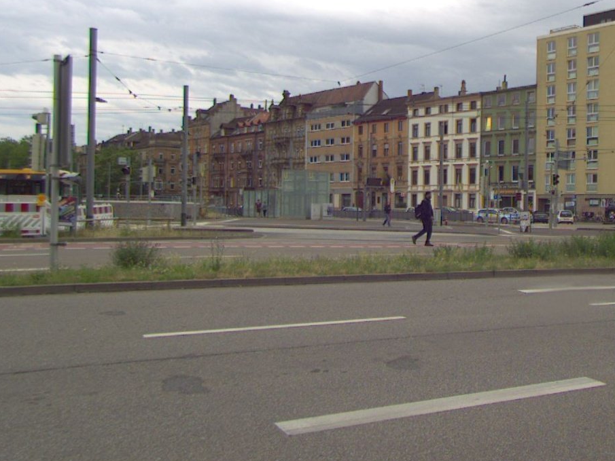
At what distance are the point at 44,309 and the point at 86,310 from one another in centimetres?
46

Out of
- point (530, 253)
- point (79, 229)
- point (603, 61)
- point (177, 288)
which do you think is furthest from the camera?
point (603, 61)

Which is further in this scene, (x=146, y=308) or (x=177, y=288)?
(x=177, y=288)

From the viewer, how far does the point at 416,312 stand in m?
8.00

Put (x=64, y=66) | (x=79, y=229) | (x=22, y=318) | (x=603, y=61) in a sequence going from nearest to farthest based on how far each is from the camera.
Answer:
(x=22, y=318)
(x=64, y=66)
(x=79, y=229)
(x=603, y=61)

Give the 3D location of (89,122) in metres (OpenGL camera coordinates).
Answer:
(-7.67, 3.72, -24.90)

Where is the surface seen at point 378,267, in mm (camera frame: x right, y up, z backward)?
(1259, -619, -11595)

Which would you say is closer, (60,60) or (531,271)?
(60,60)

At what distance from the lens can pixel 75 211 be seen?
2518 centimetres

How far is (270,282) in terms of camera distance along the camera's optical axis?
1035 cm

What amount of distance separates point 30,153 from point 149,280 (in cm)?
1925

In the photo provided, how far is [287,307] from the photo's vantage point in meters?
8.35

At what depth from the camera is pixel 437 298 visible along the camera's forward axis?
9067mm

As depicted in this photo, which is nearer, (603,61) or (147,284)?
(147,284)

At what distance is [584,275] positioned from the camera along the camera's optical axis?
459 inches

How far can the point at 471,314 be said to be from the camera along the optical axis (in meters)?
7.85

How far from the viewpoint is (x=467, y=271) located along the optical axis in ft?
39.0

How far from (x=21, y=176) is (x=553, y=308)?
39.3 meters

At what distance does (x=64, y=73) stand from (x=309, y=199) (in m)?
48.1

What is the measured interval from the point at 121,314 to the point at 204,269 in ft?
9.63

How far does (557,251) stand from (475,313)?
893 centimetres

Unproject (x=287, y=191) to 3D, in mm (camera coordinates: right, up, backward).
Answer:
(-1621, 3350, -60995)

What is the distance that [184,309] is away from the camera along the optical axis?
809 centimetres
